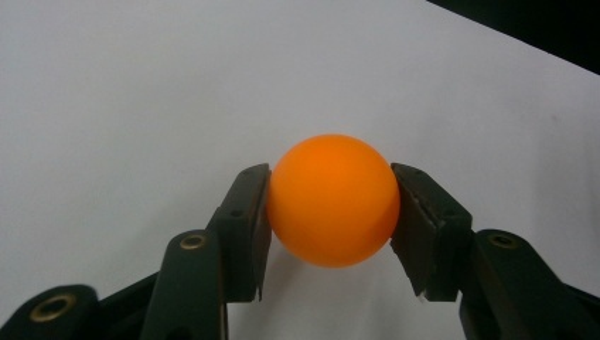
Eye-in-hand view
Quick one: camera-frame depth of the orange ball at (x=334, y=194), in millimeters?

70

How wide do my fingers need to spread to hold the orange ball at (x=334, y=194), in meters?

0.034

